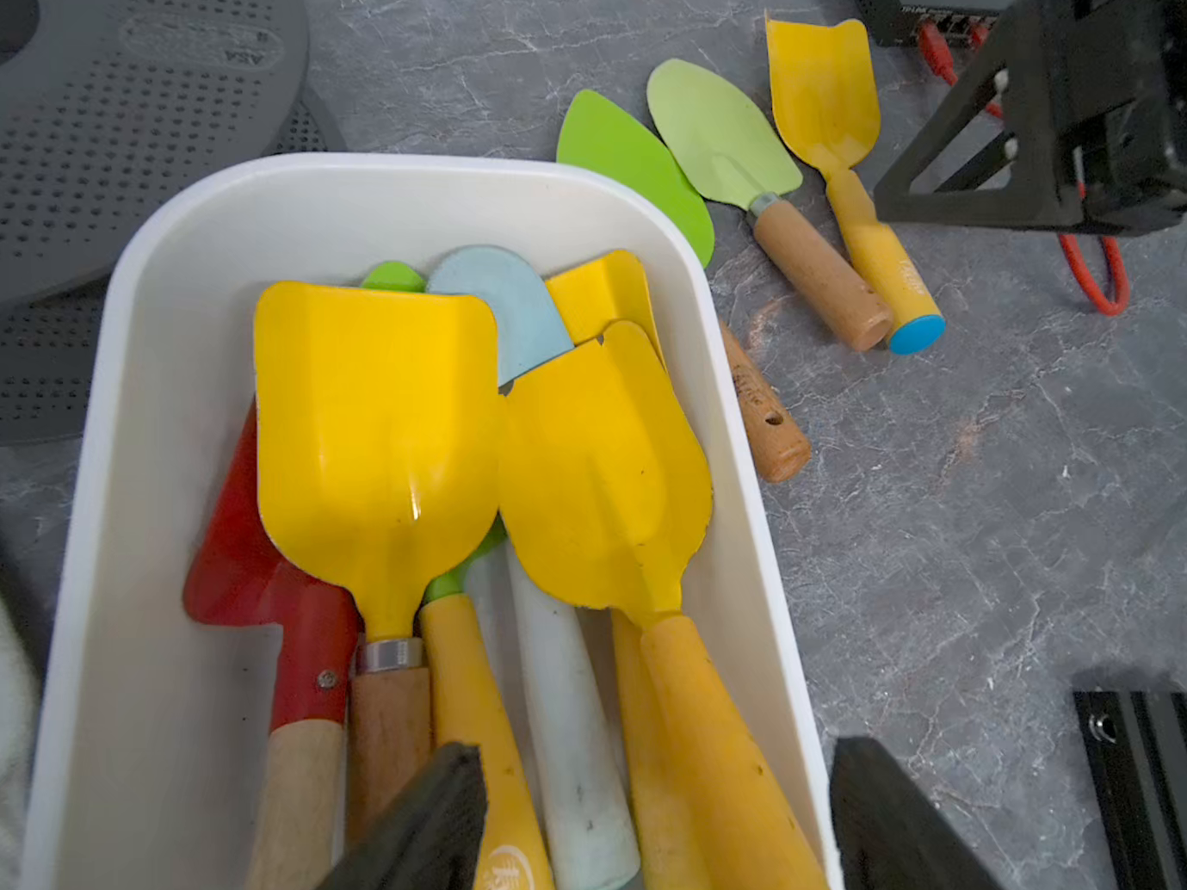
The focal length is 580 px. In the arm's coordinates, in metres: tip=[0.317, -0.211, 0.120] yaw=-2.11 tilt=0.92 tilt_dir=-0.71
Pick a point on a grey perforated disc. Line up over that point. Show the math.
Grey perforated disc: pixel (35, 87)
Where the gripper would land: (585, 756)
Error right in the image ≈ -0.169 m
Error up in the image ≈ 0.161 m
Image right, in the arm's axes = (cos(yaw), sin(yaw)) = (cos(-2.11), sin(-2.11)) = (-0.513, -0.858)
Image up, in the arm's axes = (-sin(yaw), cos(yaw)) = (0.858, -0.513)
Move = error right × image right + error up × image up = -0.169 × (-0.513, -0.858) + 0.161 × (0.858, -0.513) = (0.225, 0.062) m
Target = tip + move = (0.317, -0.211) + (0.225, 0.062) = (0.542, -0.149) m
Distance to move = √(0.225² + 0.062²) = 0.233 m
Lined up before the move (within 0.02 m)? 0.233 ≥ 0.02, so no
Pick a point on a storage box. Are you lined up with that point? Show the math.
Storage box: pixel (162, 686)
Where the gripper would land: (585, 756)
Error right in the image ≈ -0.108 m
Error up in the image ≈ 0.016 m
Image right, in the arm's axes = (cos(yaw), sin(yaw)) = (cos(-2.11), sin(-2.11)) = (-0.513, -0.858)
Image up, in the arm's axes = (-sin(yaw), cos(yaw)) = (0.858, -0.513)
Move = error right × image right + error up × image up = -0.108 × (-0.513, -0.858) + 0.016 × (0.858, -0.513) = (0.069, 0.084) m
Target = tip + move = (0.317, -0.211) + (0.069, 0.084) = (0.386, -0.127) m
Distance to move = √(0.069² + 0.084²) = 0.109 m
Lined up (within 0.02 m)? 0.109 ≥ 0.02, so no
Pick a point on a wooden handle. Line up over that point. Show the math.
Wooden handle: pixel (810, 262)
Where the gripper would land: (585, 756)
Error right in the image ≈ 0.094 m
Error up in the image ≈ 0.190 m
Image right, in the arm's axes = (cos(yaw), sin(yaw)) = (cos(-2.11), sin(-2.11)) = (-0.513, -0.858)
Image up, in the arm's axes = (-sin(yaw), cos(yaw)) = (0.858, -0.513)
Move = error right × image right + error up × image up = 0.094 × (-0.513, -0.858) + 0.190 × (0.858, -0.513) = (0.115, -0.178) m
Target = tip + move = (0.317, -0.211) + (0.115, -0.178) = (0.432, -0.389) m
Distance to move = √(0.115² + (-0.178)²) = 0.212 m
Lined up before the move (within 0.02 m)? 0.212 ≥ 0.02, so no
